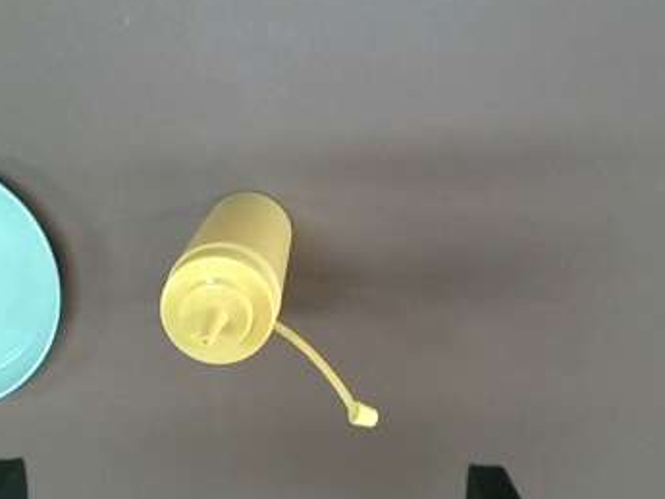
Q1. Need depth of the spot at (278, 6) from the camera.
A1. 50.9 cm

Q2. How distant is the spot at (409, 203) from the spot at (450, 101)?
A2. 7.9 cm

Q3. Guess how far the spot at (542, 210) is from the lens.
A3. 54.8 cm

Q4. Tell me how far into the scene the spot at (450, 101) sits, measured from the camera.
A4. 52.6 cm

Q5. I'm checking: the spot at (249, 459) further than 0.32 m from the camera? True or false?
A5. True

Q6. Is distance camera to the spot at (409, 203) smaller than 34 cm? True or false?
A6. False

